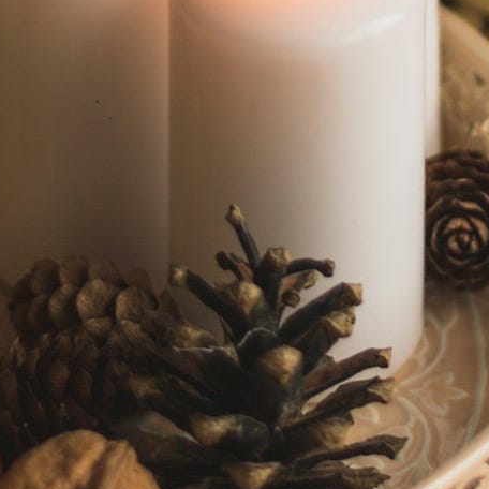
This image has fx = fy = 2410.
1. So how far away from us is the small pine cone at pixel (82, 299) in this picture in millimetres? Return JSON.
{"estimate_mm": 541}
